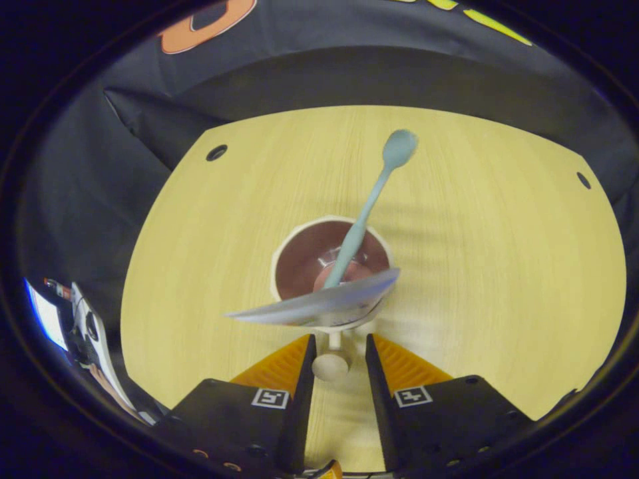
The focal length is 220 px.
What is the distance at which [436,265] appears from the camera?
0.213m

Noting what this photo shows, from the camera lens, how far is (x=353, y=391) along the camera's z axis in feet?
0.595

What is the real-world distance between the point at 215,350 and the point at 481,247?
0.374m

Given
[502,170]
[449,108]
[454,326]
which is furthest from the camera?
[449,108]

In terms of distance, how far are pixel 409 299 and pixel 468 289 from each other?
2.82 inches

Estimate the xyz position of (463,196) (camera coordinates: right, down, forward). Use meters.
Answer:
(0.194, -0.069, 0.236)

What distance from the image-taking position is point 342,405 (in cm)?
17.6

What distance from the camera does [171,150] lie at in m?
0.544

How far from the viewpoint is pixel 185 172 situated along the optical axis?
417mm

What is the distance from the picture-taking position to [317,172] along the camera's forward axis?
0.314 m

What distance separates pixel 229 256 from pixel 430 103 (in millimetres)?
516

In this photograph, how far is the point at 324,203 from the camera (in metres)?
0.285

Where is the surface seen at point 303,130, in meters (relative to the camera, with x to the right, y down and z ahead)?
(-0.036, -0.250, 0.376)

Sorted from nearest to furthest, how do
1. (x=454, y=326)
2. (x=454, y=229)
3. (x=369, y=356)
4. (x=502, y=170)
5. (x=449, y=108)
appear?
(x=369, y=356)
(x=454, y=326)
(x=454, y=229)
(x=502, y=170)
(x=449, y=108)

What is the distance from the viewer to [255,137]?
15.89 inches

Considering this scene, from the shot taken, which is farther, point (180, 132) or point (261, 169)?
point (180, 132)

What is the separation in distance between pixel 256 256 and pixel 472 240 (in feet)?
0.902

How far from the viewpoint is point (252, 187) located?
330mm

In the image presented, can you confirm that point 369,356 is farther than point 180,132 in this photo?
No

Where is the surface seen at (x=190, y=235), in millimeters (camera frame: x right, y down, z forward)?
(-225, -10, 320)

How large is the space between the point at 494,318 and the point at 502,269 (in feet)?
0.222

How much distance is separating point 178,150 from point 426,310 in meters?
0.837

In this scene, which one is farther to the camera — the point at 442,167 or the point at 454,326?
the point at 442,167
